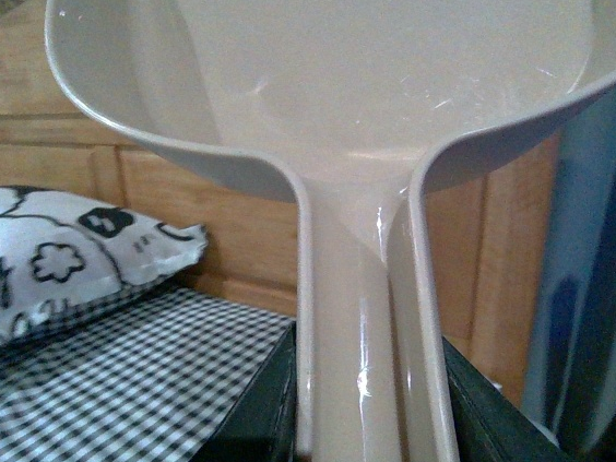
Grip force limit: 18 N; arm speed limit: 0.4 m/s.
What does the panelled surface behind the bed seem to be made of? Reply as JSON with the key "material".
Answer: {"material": "wood"}
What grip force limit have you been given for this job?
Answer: 18 N
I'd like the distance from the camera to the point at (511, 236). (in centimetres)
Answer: Its depth is about 51.0 centimetres.
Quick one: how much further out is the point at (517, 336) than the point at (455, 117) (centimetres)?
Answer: 38.5 centimetres, approximately.
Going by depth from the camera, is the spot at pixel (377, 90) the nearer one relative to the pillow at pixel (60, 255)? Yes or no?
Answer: yes
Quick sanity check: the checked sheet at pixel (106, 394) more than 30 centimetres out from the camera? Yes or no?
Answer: yes
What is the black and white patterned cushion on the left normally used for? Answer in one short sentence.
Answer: It is normally used to support someone's head while they rest or sleep.
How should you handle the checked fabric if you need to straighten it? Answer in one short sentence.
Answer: Pinch an edge of the fabric gently and pull it slowly so it doesn't snag or bunch up.
